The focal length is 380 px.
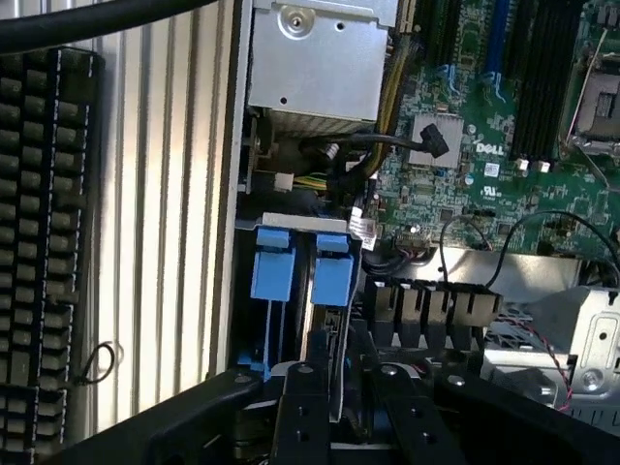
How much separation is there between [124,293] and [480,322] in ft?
1.036

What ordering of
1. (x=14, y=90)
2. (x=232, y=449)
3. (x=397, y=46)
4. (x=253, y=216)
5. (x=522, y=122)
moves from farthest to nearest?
1. (x=522, y=122)
2. (x=14, y=90)
3. (x=397, y=46)
4. (x=253, y=216)
5. (x=232, y=449)

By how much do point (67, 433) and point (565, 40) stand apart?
57.9 centimetres

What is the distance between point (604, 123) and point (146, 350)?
0.483m

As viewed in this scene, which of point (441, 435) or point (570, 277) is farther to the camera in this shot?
point (570, 277)

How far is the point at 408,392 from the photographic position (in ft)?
0.313

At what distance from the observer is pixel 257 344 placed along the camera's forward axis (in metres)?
0.253

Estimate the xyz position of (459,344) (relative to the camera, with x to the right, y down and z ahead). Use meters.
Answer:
(0.113, 0.082, 0.287)

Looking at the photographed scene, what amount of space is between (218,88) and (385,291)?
22.4cm

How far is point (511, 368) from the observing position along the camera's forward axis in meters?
0.288

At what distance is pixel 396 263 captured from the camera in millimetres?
345

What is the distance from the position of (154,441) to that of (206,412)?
14 mm

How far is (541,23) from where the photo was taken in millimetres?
325

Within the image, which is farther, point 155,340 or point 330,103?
point 155,340

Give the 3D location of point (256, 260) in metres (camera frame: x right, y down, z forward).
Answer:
(-0.028, 0.012, 0.202)

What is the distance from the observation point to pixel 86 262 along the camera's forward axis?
342mm

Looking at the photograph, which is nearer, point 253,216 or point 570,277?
point 253,216

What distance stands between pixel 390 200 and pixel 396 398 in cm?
26.9

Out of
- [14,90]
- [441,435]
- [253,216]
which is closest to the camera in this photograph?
[441,435]

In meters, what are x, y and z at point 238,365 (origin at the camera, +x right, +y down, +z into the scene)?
(-0.046, 0.084, 0.248)

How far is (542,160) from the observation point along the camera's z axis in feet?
1.099

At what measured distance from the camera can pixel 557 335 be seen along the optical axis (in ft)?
1.012

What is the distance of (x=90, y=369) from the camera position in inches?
14.54
